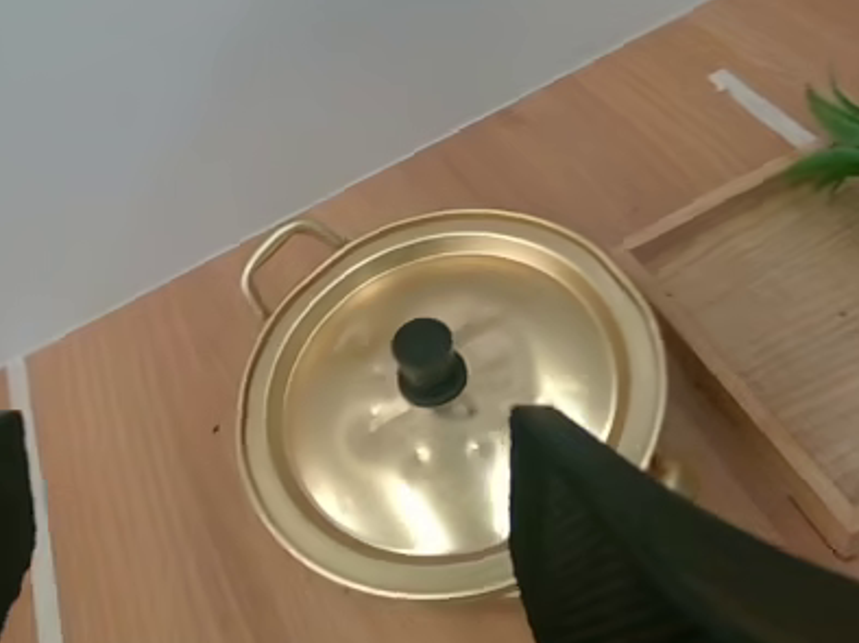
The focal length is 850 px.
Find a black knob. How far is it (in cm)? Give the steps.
Location: (428, 358)
Edge pixels: (420, 319), (438, 405)
Apparent size = √((438 − 420)² + (405 − 319)²) = 88 px
Real size ≈ 3.3 cm
Distance from the camera = focal length × real size / apparent size = 850 × 3.3 / 88 = 31.9 cm
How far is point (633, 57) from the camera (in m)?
0.52
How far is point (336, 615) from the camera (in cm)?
35.8
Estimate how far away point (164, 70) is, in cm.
42.7
